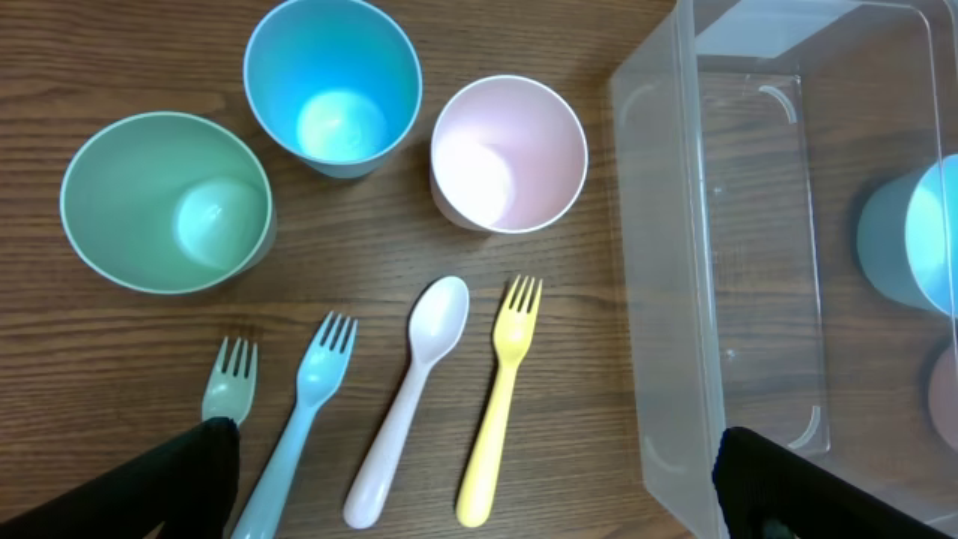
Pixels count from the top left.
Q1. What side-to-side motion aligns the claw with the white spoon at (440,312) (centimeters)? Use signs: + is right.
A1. -2.4

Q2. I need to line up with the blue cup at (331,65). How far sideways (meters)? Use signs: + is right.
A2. -0.081

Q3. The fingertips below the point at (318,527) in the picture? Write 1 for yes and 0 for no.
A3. 0

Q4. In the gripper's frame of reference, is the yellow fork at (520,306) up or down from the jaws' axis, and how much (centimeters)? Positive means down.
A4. 8.7

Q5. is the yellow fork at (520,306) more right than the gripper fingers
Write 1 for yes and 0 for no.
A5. 1

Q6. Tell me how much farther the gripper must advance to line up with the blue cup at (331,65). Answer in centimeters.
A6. 21.6

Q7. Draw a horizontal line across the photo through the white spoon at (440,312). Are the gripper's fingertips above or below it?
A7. below

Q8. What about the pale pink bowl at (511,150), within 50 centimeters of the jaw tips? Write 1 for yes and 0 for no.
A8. 1

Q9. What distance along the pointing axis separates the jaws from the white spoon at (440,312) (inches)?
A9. 7.3

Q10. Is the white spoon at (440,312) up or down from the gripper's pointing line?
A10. down

